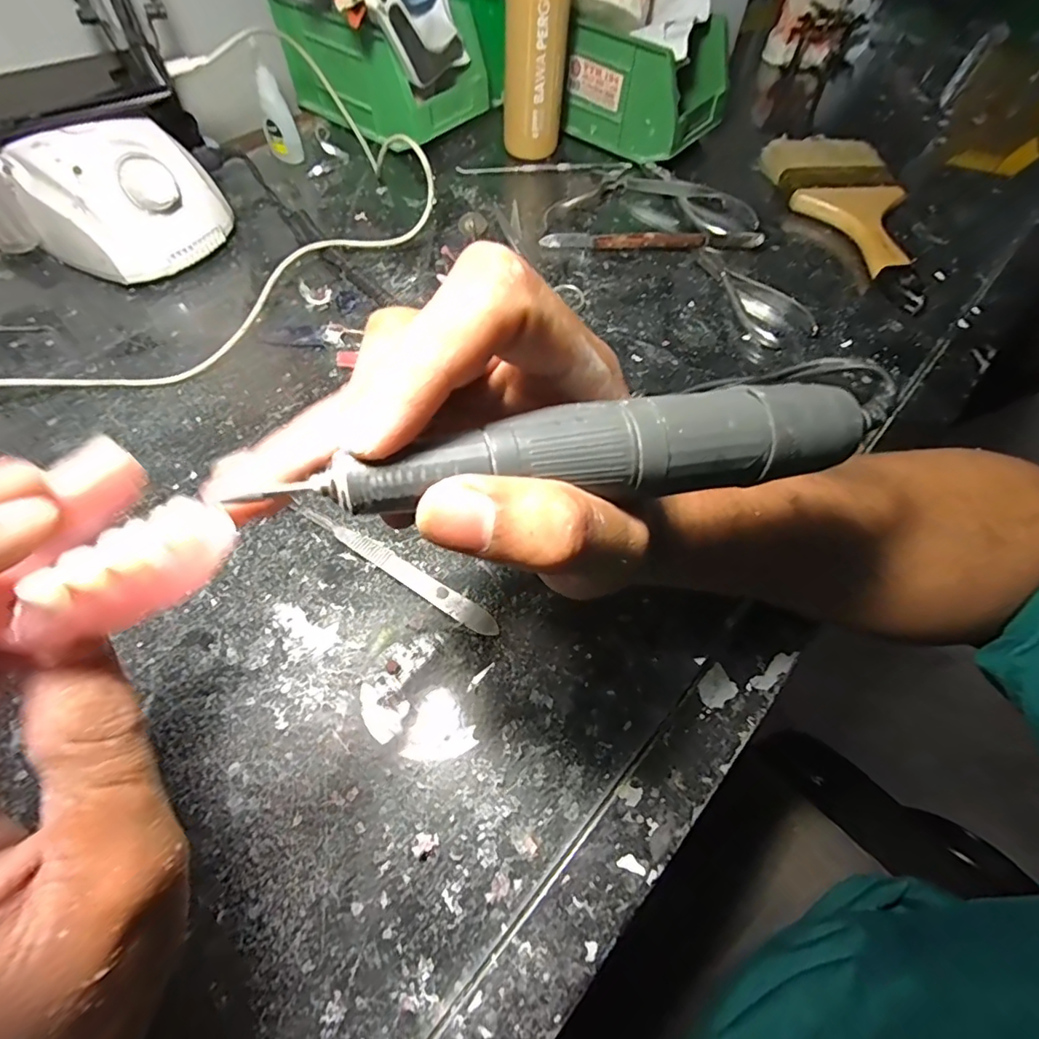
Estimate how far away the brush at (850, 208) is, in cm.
44.6
